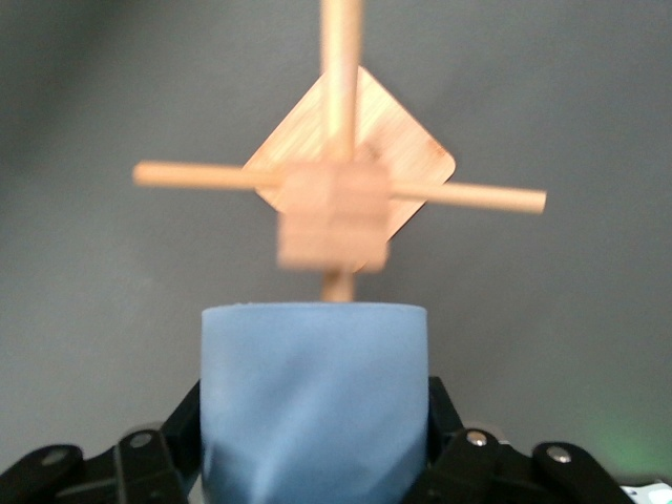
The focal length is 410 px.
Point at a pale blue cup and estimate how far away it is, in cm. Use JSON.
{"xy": [313, 387], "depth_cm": 9.9}
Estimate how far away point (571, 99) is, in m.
0.41
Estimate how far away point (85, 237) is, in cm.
44.8
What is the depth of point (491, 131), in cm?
41.6
